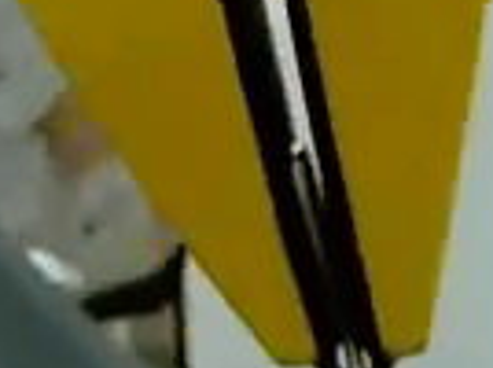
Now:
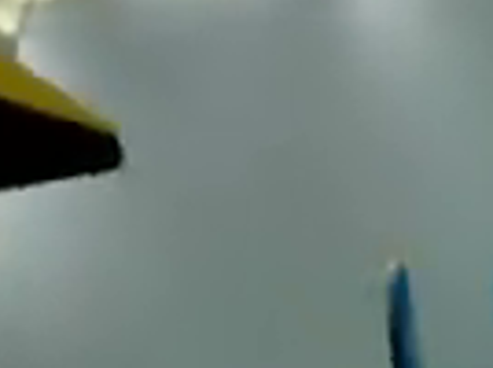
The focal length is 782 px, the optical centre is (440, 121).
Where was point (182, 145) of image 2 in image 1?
hidden
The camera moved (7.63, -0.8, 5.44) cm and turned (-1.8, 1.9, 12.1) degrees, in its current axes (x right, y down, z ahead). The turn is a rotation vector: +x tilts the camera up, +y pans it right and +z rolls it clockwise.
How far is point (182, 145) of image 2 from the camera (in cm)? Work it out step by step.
In image 1: hidden, so can't triangulate
Depth ≈ 35.0 cm
